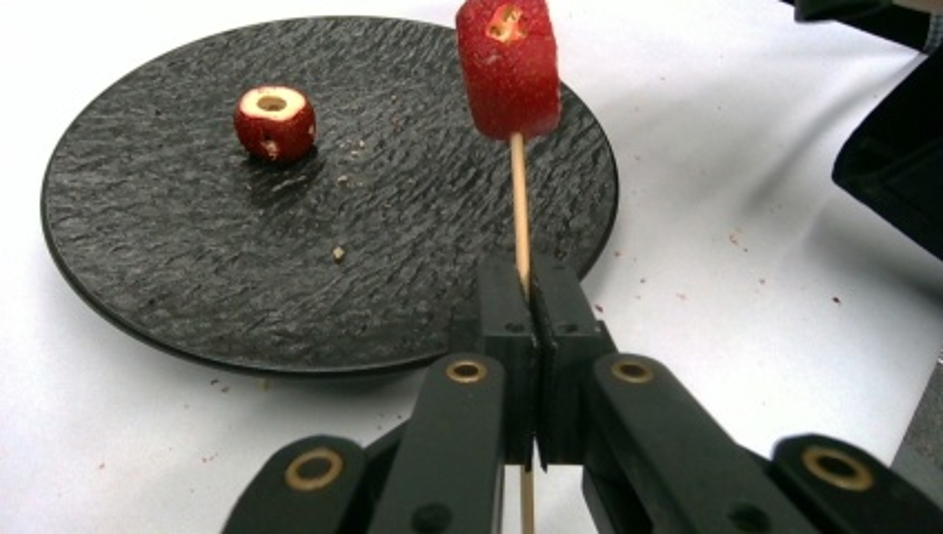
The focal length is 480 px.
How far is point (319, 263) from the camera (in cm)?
16.3
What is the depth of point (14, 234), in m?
0.173
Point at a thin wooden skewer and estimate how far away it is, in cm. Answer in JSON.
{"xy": [521, 272], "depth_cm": 10.2}
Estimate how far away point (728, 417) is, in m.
0.153
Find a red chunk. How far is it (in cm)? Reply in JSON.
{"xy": [505, 27], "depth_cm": 9.6}
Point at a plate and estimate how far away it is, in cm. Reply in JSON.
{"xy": [194, 232], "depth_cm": 16.3}
